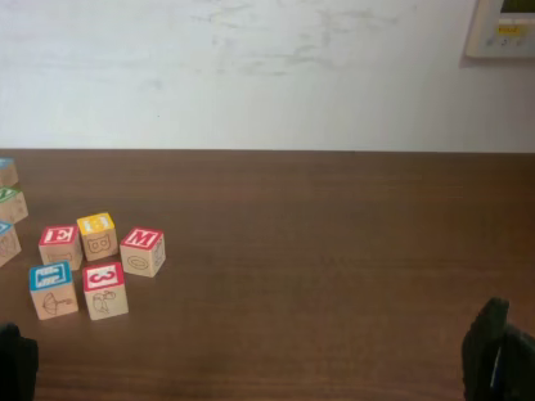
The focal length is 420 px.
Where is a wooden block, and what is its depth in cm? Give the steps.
Position in the image: (142, 244)
Endpoints: (142, 228), (142, 274)
Size in the image = 274 - 228 = 46 px
True size ~ 4.2 cm
Depth = focal length * true size / size in the image = 420 * 4.2 / 46 = 38.3 cm
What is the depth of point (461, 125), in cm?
61.1
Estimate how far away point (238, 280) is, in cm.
37.3
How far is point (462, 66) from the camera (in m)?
0.569
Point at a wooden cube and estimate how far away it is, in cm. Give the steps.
Position in the image: (53, 293)
Endpoints: (47, 265), (57, 314)
Size in the image = sqrt((57 - 47)**2 + (314 - 265)**2) = 50 px
True size ~ 4.0 cm
Depth = focal length * true size / size in the image = 420 * 4.0 / 50 = 33.6 cm
